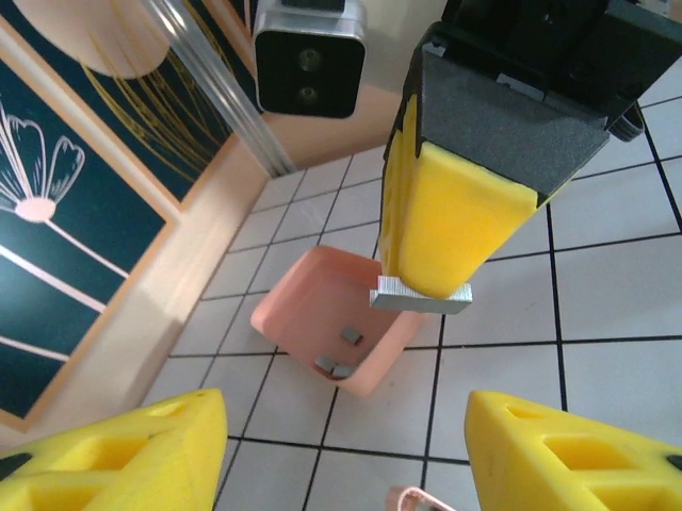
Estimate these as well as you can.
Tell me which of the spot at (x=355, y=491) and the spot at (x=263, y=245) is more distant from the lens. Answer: spot at (x=263, y=245)
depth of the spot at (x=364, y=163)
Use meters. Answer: 0.696
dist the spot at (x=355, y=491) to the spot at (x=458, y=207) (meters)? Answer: 0.304
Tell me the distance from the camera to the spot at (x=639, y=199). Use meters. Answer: 0.389
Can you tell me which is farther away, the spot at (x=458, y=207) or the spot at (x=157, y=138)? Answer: spot at (x=157, y=138)
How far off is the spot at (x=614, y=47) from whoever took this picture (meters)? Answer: 0.117
